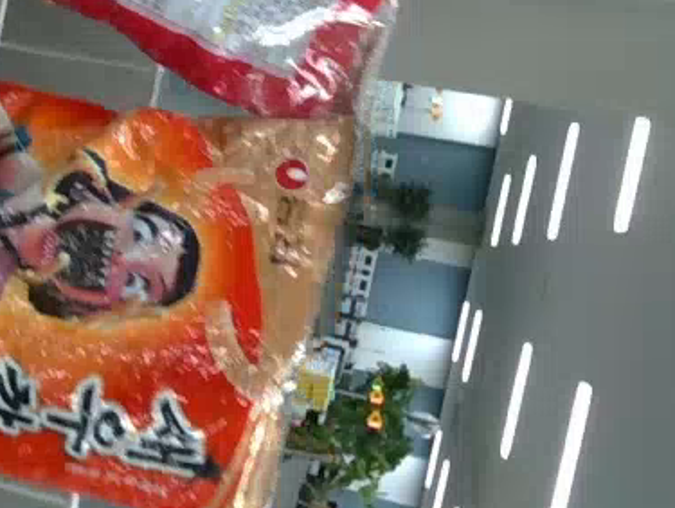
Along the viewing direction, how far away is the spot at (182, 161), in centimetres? 24.2
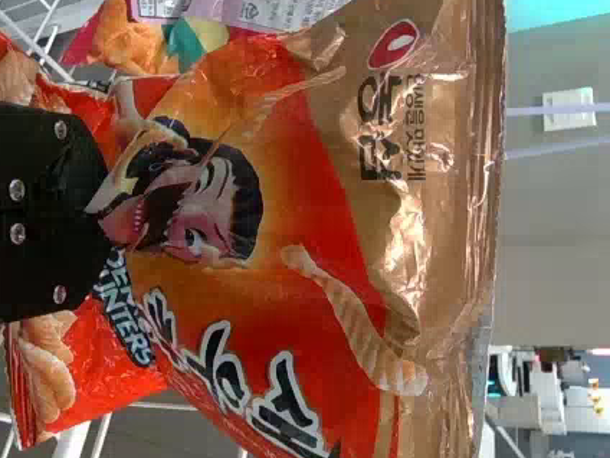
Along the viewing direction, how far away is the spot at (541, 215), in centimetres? 132.8
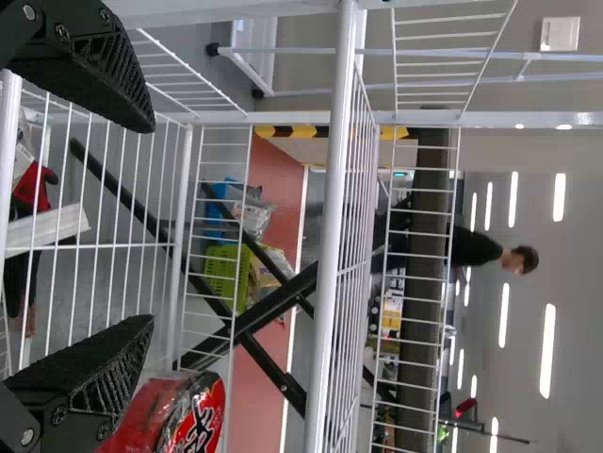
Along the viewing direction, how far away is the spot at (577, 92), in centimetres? 126.6
